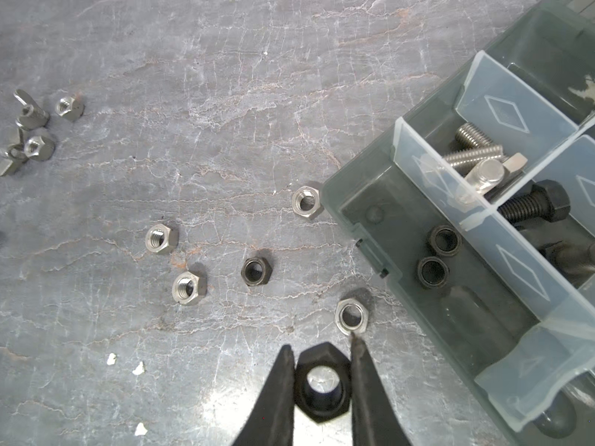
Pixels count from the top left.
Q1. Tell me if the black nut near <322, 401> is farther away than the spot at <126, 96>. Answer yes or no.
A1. no

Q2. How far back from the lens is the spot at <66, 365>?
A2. 0.249 m

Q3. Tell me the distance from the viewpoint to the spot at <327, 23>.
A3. 0.251 m

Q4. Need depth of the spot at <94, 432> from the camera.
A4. 0.229 m

